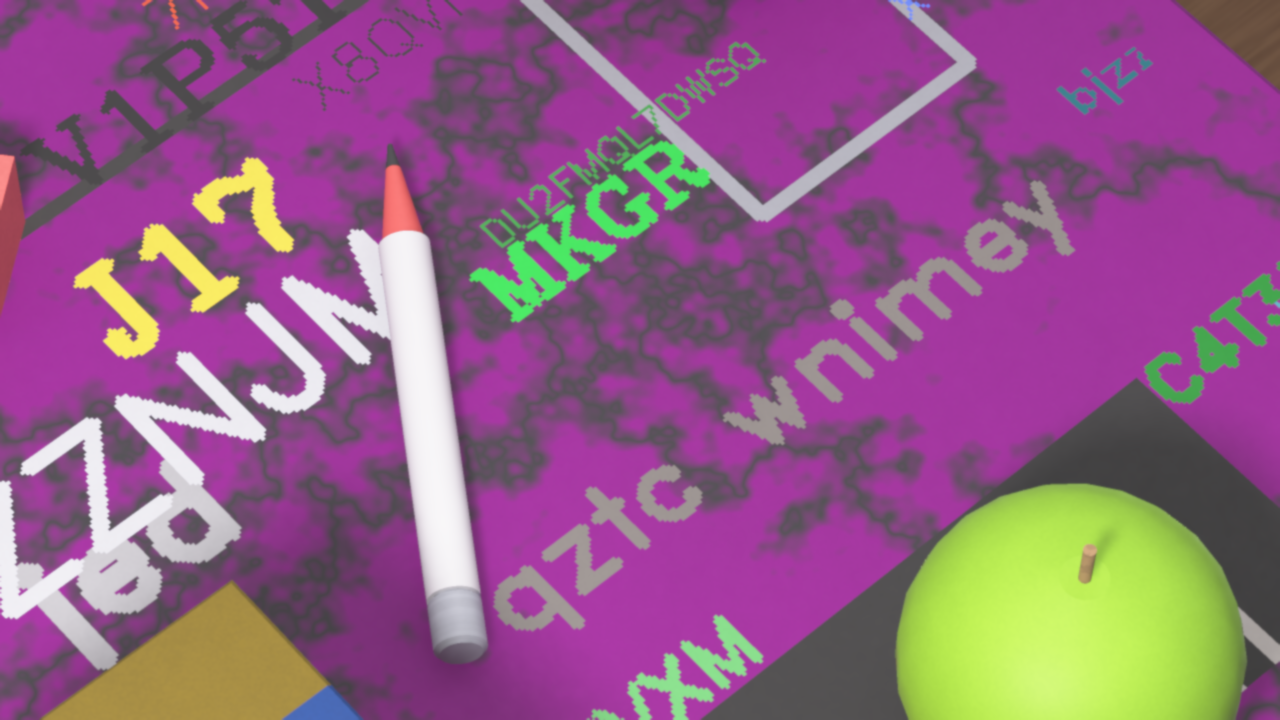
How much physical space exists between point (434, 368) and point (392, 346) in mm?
12

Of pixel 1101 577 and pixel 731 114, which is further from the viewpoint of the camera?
pixel 731 114

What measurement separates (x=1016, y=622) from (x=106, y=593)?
0.184m

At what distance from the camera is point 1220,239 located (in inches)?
38.54

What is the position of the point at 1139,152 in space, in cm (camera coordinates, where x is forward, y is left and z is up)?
(99.0, -10.3, 4.3)

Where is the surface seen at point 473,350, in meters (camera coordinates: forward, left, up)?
(0.963, 0.033, 0.002)

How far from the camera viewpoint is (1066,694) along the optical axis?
0.862 meters

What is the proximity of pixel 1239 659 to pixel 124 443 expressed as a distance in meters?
0.226

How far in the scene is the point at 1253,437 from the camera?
954mm

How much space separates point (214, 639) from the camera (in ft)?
2.739

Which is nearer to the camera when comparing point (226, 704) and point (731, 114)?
point (226, 704)

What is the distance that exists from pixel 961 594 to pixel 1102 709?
3.4 cm

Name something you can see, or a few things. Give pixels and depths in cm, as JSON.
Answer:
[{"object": "pen", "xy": [429, 428], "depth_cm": 94.0}]

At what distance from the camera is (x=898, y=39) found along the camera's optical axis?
1005 millimetres

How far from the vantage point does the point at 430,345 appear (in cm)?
95.1

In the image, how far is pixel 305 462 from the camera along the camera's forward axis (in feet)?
3.111

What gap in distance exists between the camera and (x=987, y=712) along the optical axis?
86.7cm
